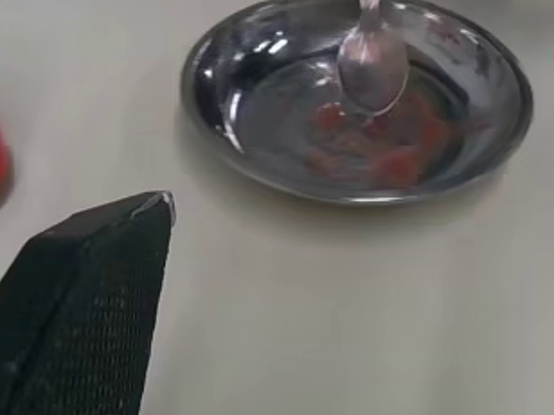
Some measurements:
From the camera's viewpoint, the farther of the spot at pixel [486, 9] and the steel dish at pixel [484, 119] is the spot at pixel [486, 9].
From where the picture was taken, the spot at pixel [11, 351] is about 65mm away.
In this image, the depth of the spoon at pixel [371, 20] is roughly 297mm.
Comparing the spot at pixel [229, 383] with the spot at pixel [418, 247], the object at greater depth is the spot at pixel [418, 247].
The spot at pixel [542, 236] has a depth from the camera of 250mm.
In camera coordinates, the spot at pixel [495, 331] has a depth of 223mm.
